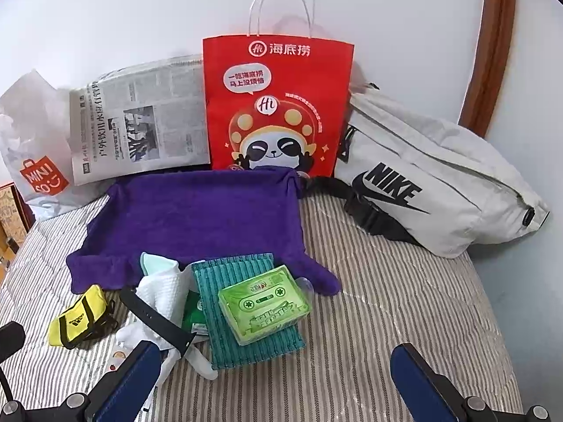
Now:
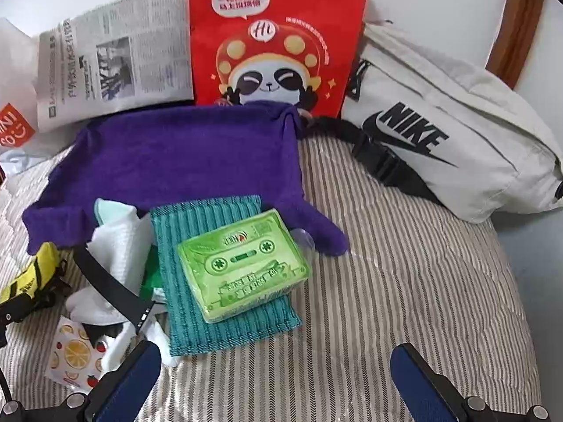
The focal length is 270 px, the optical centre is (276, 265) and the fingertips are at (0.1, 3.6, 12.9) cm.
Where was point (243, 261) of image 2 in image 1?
[264, 302]
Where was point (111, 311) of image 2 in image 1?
[159, 340]
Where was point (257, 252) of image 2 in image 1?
[273, 296]
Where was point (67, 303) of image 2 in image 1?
[117, 334]
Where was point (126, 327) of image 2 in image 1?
[173, 352]
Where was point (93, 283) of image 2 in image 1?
[142, 319]
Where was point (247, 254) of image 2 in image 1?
[267, 297]
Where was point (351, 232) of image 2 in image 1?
[343, 276]
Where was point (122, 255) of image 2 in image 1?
[168, 298]
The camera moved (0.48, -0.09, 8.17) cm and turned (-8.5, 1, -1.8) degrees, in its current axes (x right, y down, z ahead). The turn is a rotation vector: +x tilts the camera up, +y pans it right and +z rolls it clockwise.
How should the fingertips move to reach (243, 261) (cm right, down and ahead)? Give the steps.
Same point in image 1: (264, 302)
Lens distortion: small
Corrected for the turn = (264, 302) rotated by (8.5, -1, 1.8) degrees = (259, 261)
Disparity in x = 259 - 243 = 16 px
Pixels from centre = 259 - 276 = -17 px
Depth = (focal length * move right - pixels from centre * move ahead) / disparity = (270 * 0.48 - (-17) * 8.17) / 16 = (129.6 - (-138.89)) / 16 = 268.49 / 16 = 16.8 cm
Right of the camera = (x - centre x) * depth / focal length = (243 - 276) * 16.8 / 270 = -2.1 cm
Down from the camera = (y - centre y) * depth / focal length = (261 - 265) * 16.8 / 270 = -0.2 cm
From the fingertips = (right, down, depth) - fingertips = (-2.1, -0.2, 16.8) - (0.1, 3.6, 12.9) = (-2.2, -3.8, 3.9) cm
Between the fingers? no
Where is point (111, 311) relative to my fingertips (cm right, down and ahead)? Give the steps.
Same point in image 1: (159, 340)
Lens distortion: too large to triangulate
Depth ≈ 19.7 cm
Right of the camera ≈ -14.0 cm
Down from the camera ≈ 3.9 cm
From the fingertips = (right, down, depth) - fingertips = (-14.0, 3.9, 19.7) - (0.1, 3.6, 12.9) = (-14.1, 0.3, 6.8) cm
Between the fingers? no
